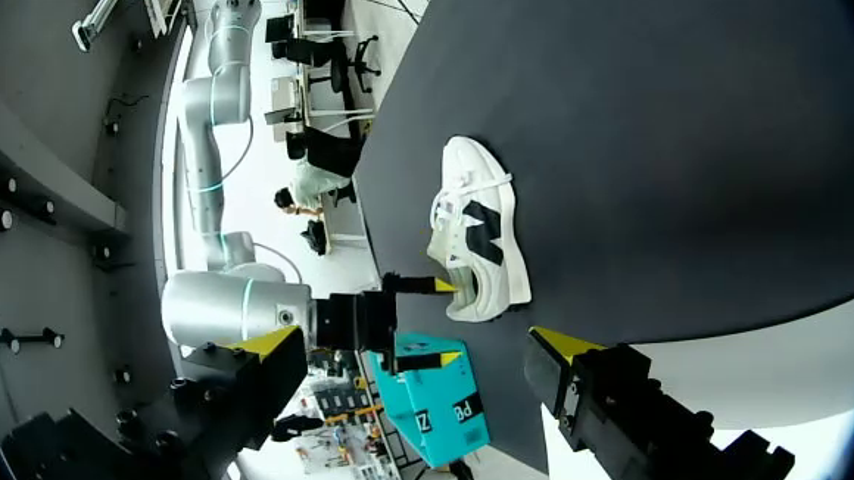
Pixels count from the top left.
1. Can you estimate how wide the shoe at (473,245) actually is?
Around 119 mm
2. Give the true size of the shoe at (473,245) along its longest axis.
Around 283 mm
